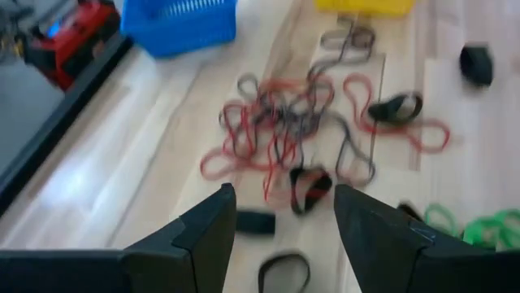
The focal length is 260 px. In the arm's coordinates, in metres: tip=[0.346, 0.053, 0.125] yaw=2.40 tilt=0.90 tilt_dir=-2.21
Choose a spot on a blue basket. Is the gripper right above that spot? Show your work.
Blue basket: at (174, 27)
Where the gripper would land: (294, 252)
Error right in the image ~ -0.134 m
Error up in the image ~ 0.262 m
Image right, in the arm's axes = (cos(yaw), sin(yaw)) = (cos(2.40), sin(2.40)) = (-0.737, 0.675)
Image up, in the arm's axes = (-sin(yaw), cos(yaw)) = (-0.675, -0.737)
Move = error right * image right + error up * image up = -0.134 * (-0.737, 0.675) + 0.262 * (-0.675, -0.737) = (-0.078, -0.284) m
Target = tip + move = (0.346, 0.053) + (-0.078, -0.284) = (0.268, -0.231) m
Length of the move = sqrt((-0.078)**2 + (-0.284)**2) = 0.295 m
Lined up (within 0.02 m)? 0.295 >= 0.02, so no
